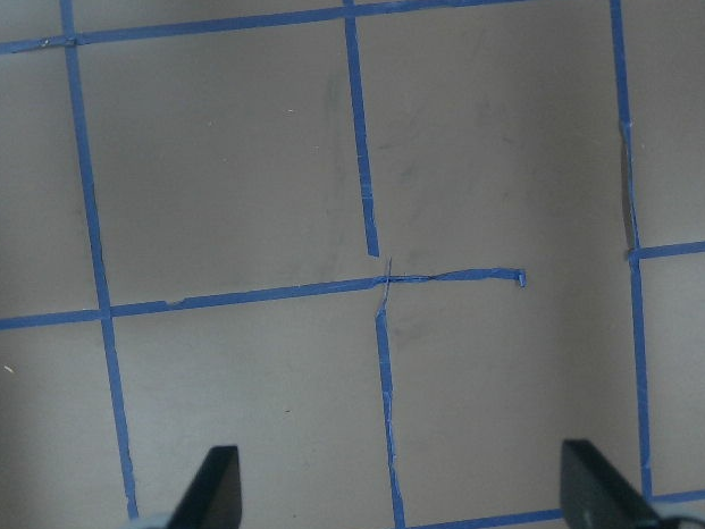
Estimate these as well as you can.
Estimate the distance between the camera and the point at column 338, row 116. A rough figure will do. 463 mm
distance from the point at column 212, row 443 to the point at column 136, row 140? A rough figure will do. 280 mm
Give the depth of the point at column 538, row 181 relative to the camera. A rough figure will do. 472 mm
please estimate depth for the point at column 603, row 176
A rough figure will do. 473 mm
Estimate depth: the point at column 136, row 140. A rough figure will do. 461 mm
